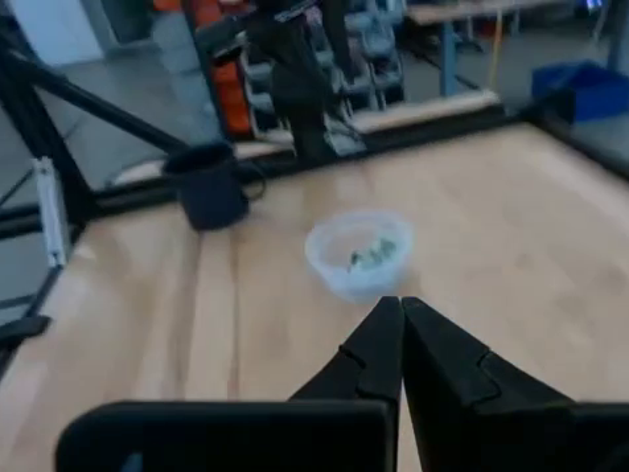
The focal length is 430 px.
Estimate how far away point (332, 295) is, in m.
0.439
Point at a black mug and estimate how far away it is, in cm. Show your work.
Position in the image: (208, 185)
Endpoints: (193, 146), (220, 228)
Size in the image = √((220 − 193)² + (228 − 146)²) = 86 px
Real size ≈ 11.7 cm
Distance from the camera = focal length × real size / size in the image = 430 × 11.7 / 86 = 58.5 cm
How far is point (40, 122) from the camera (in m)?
0.557
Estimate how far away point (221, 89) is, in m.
2.492
